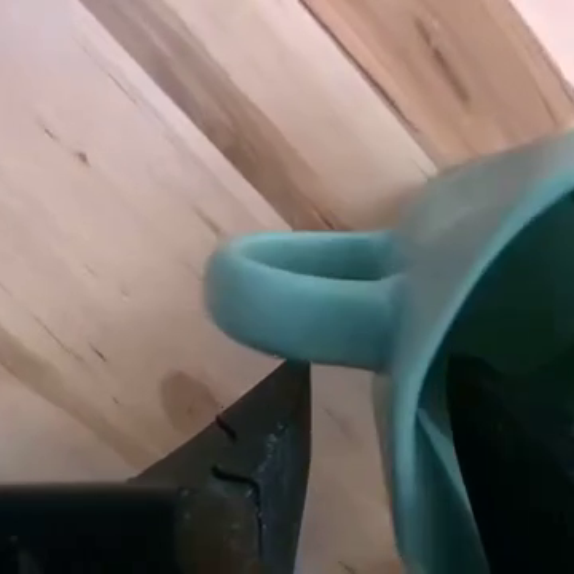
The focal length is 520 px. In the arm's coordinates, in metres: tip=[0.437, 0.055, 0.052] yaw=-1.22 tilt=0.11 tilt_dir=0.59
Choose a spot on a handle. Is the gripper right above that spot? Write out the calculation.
Handle: at (292, 295)
Where the gripper would land: (384, 375)
Gap right in the picture ≈ -0.016 m
Gap up in the picture ≈ 0.022 m
Picture right, in the arm's axes = (cos(yaw), sin(yaw)) = (cos(-1.22), sin(-1.22)) = (0.344, -0.939)
Picture up, in the arm's axes = (-sin(yaw), cos(yaw)) = (0.939, 0.344)
Move = gap right × picture right + gap up × picture up = -0.016 × (0.344, -0.939) + 0.022 × (0.939, 0.344) = (0.015, 0.023) m
Goal = tip + move = (0.437, 0.055) + (0.015, 0.023) = (0.452, 0.078) m
Distance to move = √(0.015² + 0.023²) = 0.027 m
Lined up (within 0.02 m)? 0.027 ≥ 0.02, so no
